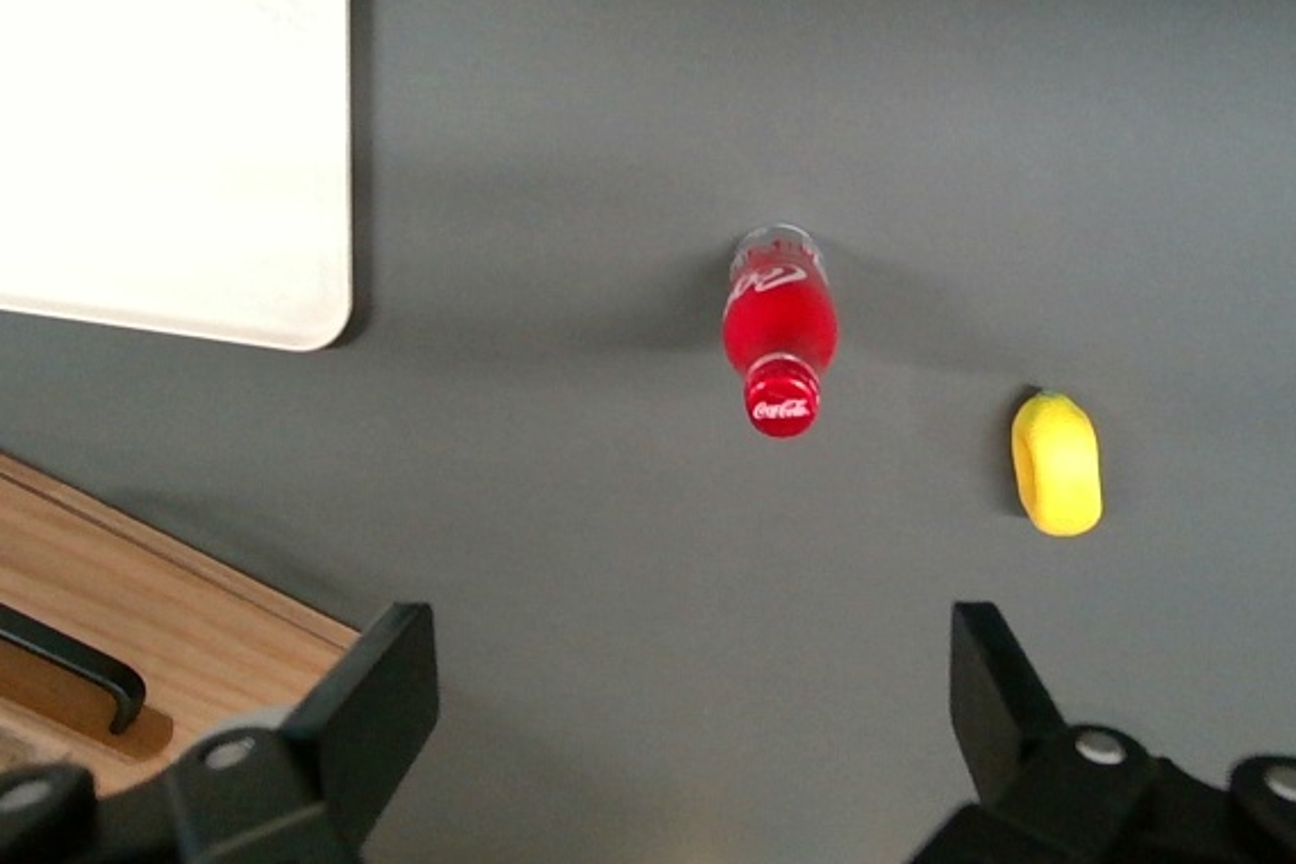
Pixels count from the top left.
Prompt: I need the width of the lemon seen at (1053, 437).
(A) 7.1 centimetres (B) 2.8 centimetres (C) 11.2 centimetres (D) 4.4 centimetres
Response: (D)

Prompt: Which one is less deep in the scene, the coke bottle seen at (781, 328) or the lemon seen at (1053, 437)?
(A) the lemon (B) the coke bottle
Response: (B)

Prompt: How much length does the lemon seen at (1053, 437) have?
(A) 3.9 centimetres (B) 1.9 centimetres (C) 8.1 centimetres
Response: (C)

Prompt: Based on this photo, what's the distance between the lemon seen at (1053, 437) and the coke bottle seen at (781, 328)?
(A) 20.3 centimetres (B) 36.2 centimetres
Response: (A)

